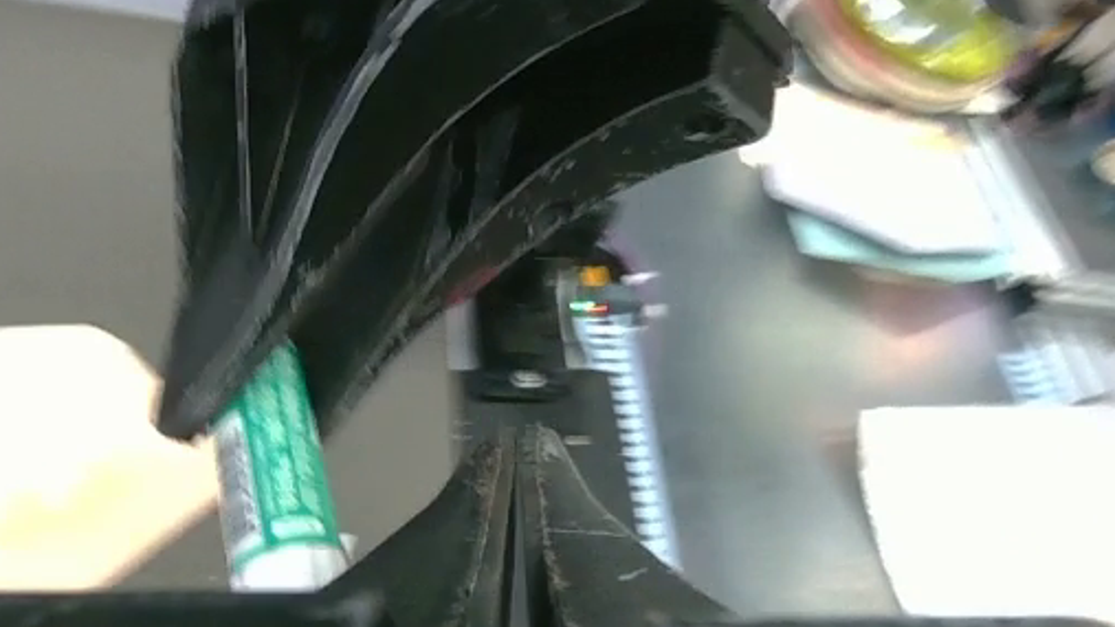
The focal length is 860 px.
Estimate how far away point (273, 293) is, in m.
0.15
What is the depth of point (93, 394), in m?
0.49
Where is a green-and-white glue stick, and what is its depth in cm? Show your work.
Position in the image: (276, 502)
Endpoints: (220, 484), (323, 461)
Size in the image = √((323 - 220)² + (484 - 461)²) = 106 px
True size ≈ 1.9 cm
Distance from the camera = focal length · true size / size in the image = 860 · 1.9 / 106 = 15.4 cm
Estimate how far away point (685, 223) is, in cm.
70.9
